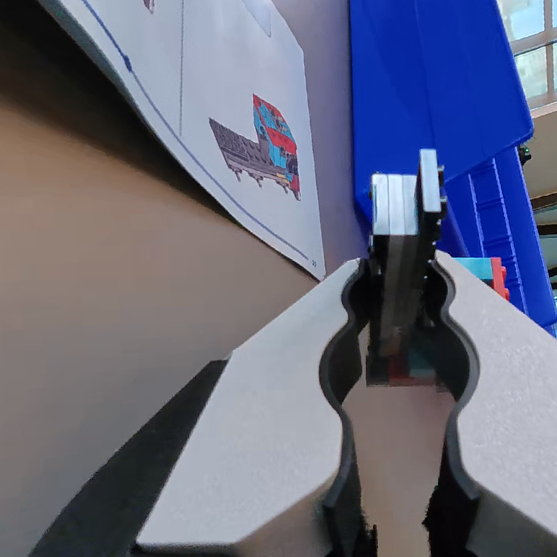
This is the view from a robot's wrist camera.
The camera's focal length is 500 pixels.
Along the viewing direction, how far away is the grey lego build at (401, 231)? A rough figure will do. 4 inches.
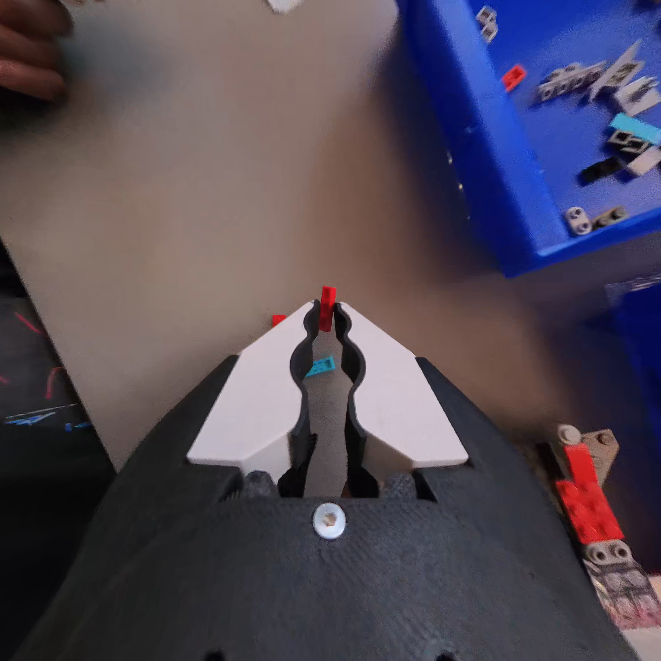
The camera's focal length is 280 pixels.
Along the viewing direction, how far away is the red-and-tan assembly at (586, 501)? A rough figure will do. 5 inches.
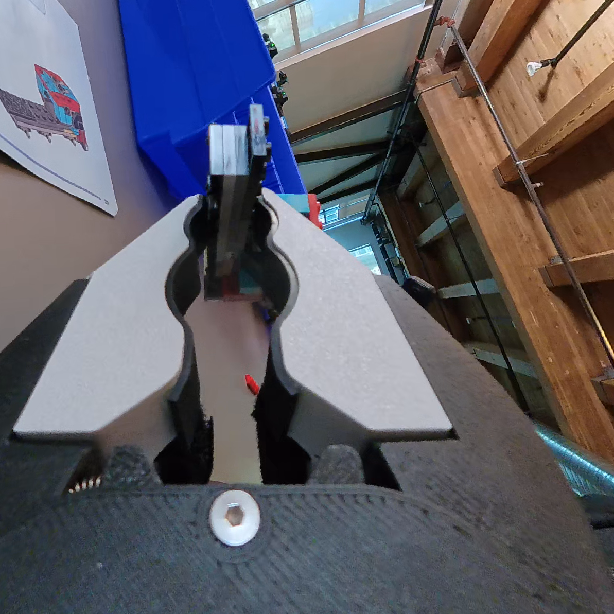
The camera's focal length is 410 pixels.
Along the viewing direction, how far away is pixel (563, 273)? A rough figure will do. 186 inches.
